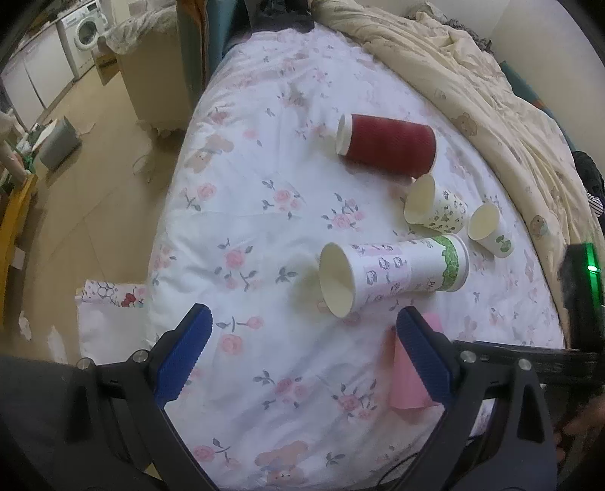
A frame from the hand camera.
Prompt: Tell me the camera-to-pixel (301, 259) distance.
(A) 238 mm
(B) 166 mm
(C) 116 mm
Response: A

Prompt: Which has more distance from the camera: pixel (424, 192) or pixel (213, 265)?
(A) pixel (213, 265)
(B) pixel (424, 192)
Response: B

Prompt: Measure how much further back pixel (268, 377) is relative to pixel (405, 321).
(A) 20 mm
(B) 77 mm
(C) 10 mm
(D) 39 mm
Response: B

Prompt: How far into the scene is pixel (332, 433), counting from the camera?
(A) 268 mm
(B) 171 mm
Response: B

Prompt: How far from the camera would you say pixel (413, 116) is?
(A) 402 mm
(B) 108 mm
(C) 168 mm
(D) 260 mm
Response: A

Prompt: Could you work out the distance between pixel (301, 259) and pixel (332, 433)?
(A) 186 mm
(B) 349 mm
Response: A

